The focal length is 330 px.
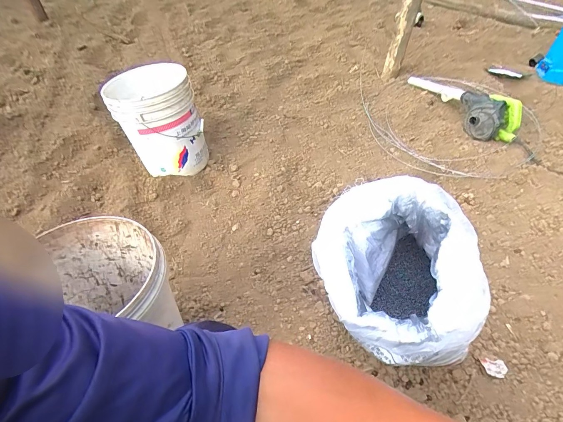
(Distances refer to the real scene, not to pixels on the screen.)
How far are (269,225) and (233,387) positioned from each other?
938mm

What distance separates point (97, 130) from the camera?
1735 mm

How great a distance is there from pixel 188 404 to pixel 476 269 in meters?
0.473

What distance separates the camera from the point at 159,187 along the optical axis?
4.460 feet

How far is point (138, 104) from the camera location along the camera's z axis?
1161 millimetres

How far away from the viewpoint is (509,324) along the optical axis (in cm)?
90.0

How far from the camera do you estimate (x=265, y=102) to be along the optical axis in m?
1.924

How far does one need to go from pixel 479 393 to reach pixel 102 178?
61.30 inches

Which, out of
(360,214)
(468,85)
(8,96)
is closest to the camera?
(360,214)

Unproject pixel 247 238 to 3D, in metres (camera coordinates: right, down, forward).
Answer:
(-0.116, 0.096, 1.131)

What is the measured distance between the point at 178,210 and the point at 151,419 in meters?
1.143

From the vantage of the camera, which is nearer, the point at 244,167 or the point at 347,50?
the point at 244,167

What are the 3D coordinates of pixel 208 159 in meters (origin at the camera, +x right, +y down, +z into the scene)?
(-0.324, -0.229, 1.457)

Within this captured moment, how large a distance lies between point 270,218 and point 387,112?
3.201 ft

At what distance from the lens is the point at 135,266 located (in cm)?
82.7

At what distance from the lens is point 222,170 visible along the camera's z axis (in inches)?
57.63

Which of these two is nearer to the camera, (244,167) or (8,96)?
(244,167)

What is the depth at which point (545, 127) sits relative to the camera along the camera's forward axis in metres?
1.603

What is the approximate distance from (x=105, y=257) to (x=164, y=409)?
684 millimetres

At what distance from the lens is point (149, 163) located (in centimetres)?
137.1

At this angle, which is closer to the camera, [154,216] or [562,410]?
[562,410]

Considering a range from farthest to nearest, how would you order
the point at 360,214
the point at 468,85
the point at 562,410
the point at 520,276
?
the point at 468,85 > the point at 520,276 > the point at 562,410 > the point at 360,214

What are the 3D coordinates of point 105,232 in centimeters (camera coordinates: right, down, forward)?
(-40.3, 5.0, 74.8)
